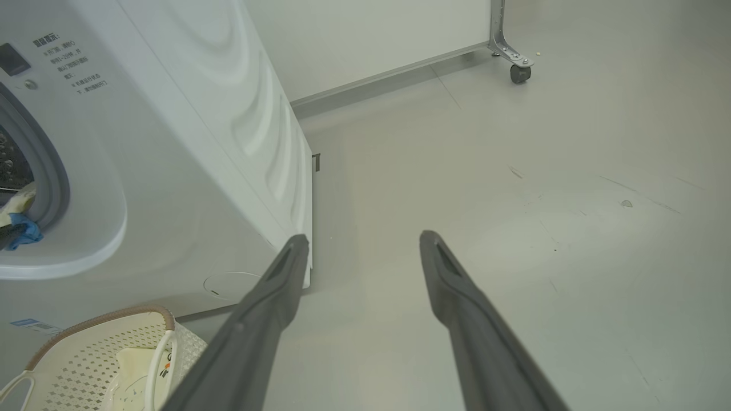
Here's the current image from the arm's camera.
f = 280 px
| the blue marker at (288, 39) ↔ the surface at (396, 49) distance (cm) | Not in frame |
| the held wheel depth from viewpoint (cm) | Held wheel not visible |
| the surface at (520, 224) range from camera (cm) | 51.9 |
